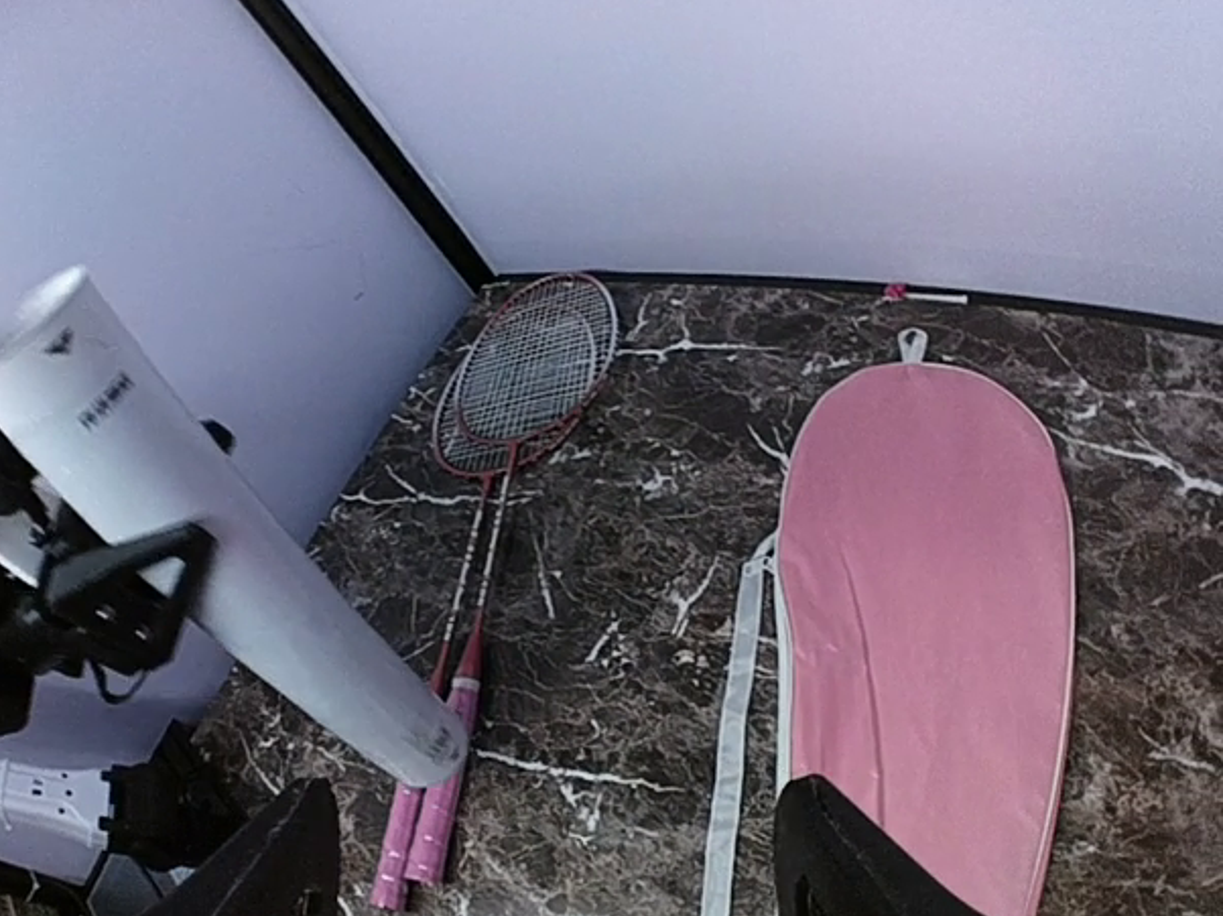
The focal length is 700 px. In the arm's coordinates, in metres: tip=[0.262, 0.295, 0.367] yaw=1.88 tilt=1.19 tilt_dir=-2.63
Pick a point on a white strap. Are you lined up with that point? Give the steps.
White strap: pixel (728, 782)
Spot straight below the gripper: (832, 893)
Offset right in the image ≈ -0.059 m
Offset up in the image ≈ 0.086 m
Image right, in the arm's axes = (cos(yaw), sin(yaw)) = (cos(1.88), sin(1.88)) = (-0.304, 0.953)
Image up, in the arm's axes = (-sin(yaw), cos(yaw)) = (-0.953, -0.304)
Move = offset right × image right + offset up × image up = -0.059 × (-0.304, 0.953) + 0.086 × (-0.953, -0.304) = (-0.064, -0.082) m
New position = tip + move = (0.262, 0.295) + (-0.064, -0.082) = (0.198, 0.213) m
Length of the move = √((-0.064)² + (-0.082)²) = 0.104 m
Lined up (within 0.02 m)? 0.104 ≥ 0.02, so no
